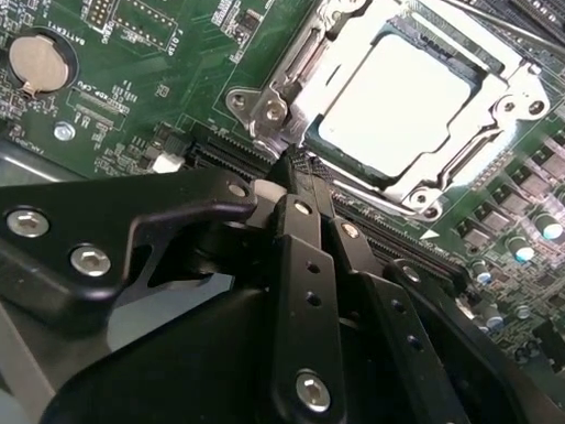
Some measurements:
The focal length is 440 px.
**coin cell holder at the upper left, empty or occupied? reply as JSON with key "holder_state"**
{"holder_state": "occupied"}

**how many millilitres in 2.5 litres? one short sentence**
2.5 litres is 2500 millilitres.

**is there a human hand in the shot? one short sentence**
No, there's no human hand in view.

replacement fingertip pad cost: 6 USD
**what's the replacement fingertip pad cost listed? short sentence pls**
The replacement fingertip pad costs 6 USD.

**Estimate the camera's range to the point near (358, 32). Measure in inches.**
5.5 inches

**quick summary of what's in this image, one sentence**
A black robot gripper reaches over a green computer motherboard, near a metal-framed CPU socket with a coin battery at the upper left.

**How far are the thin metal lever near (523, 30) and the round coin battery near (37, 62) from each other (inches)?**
6.5 inches

